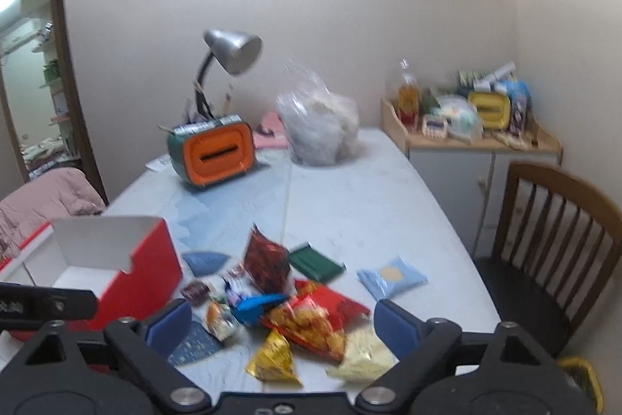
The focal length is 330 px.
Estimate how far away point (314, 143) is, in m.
0.78
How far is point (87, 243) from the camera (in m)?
0.50
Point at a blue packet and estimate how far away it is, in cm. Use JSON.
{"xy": [396, 277], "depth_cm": 42.1}
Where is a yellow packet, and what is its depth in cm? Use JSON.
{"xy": [273, 362], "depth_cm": 31.2}
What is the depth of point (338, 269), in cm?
46.0
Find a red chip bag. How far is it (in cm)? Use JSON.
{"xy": [314, 318], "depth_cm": 32.7}
